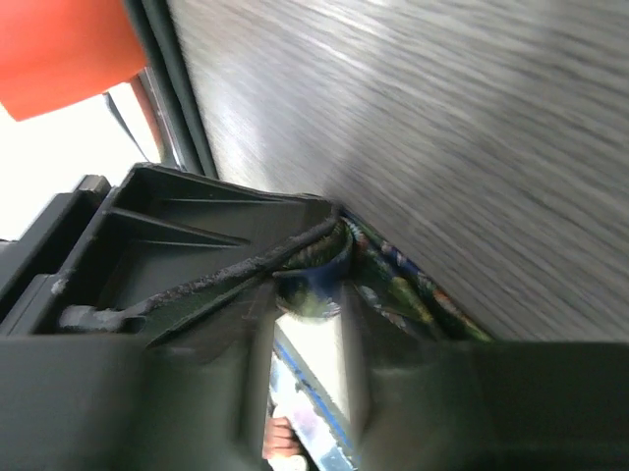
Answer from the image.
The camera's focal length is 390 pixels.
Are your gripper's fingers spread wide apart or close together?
Close together
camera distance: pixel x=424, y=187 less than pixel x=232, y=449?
No
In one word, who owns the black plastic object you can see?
Unknown
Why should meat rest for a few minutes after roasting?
Resting helps the meat hold on to its juices when it's cut.
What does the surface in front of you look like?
Grey with a wood-grain pattern
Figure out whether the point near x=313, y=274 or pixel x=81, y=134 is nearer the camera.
The point near x=313, y=274
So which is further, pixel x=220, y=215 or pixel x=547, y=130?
Pixel x=220, y=215
